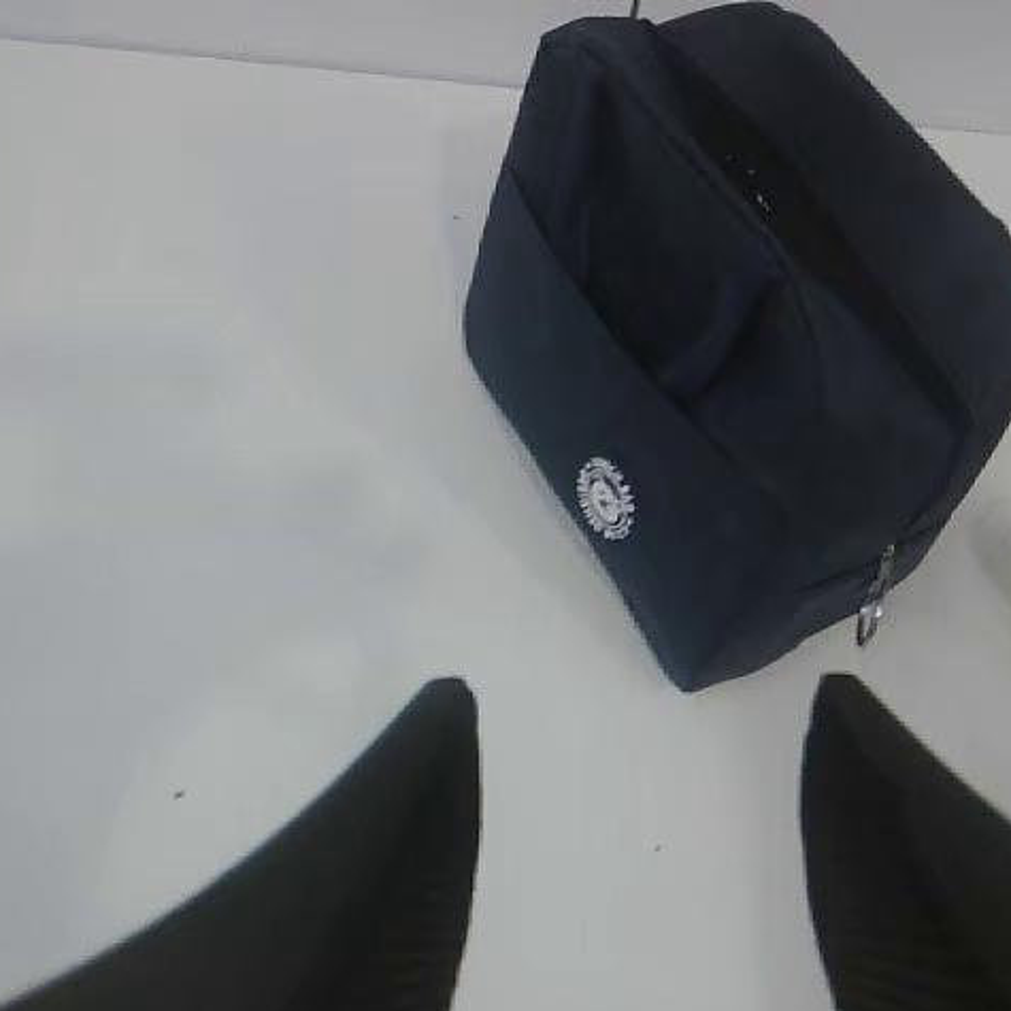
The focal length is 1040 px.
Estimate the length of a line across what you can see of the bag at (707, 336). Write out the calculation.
Actual size: about 20.5 cm
Edge pixels: (530, 448), (956, 180)
Size in pixels = sqrt((956 - 530)^2 + (448 - 180)^2) = 503 px
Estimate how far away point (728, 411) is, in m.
0.359
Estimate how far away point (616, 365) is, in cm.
39.4
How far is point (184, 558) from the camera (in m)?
0.429
